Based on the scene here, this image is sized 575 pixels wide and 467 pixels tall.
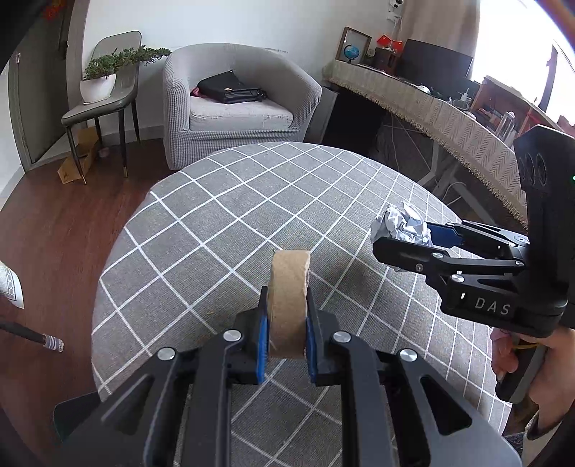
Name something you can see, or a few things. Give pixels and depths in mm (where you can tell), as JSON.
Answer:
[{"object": "ball", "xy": [401, 225], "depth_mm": 146}, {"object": "long draped desk", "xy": [431, 108], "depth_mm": 669}, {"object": "flattened brown cardboard ring", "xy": [289, 305]}, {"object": "round table", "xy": [216, 223], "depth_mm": 177}]

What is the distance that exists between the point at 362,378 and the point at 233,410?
83 millimetres

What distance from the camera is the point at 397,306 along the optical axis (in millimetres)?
160

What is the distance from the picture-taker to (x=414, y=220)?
0.146 meters

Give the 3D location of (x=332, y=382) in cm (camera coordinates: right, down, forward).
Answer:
(1.6, 5.0, 6.3)

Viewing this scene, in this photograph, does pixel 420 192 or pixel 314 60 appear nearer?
pixel 420 192

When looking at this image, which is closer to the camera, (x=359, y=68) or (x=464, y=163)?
(x=464, y=163)

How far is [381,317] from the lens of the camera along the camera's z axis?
15.1cm

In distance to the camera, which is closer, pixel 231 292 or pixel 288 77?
pixel 231 292

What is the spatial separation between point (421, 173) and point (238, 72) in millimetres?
1286

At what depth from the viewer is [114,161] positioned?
3.310 feet

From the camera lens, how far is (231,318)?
12.9 centimetres

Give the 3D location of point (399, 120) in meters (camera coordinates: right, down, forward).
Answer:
(0.815, -0.847, 1.271)

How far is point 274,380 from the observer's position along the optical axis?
0.356 feet

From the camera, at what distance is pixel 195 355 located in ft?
0.227

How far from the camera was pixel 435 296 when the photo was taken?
17.5 centimetres

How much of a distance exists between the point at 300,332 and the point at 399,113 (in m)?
1.136

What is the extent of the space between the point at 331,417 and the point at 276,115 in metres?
1.037
